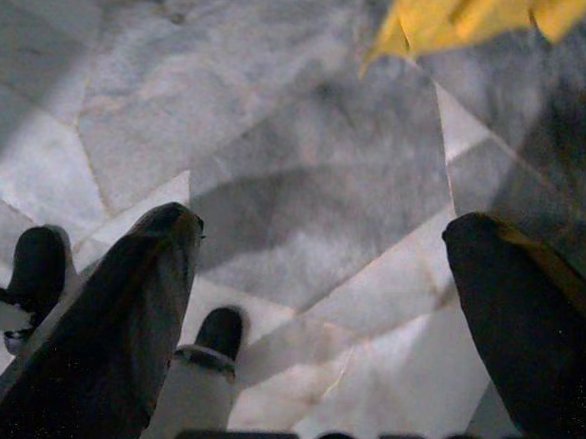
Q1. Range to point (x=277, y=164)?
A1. ~65.5 centimetres

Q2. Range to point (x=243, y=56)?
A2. ~66.2 centimetres

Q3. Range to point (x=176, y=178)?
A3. ~63.7 centimetres

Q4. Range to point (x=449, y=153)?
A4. ~68.8 centimetres

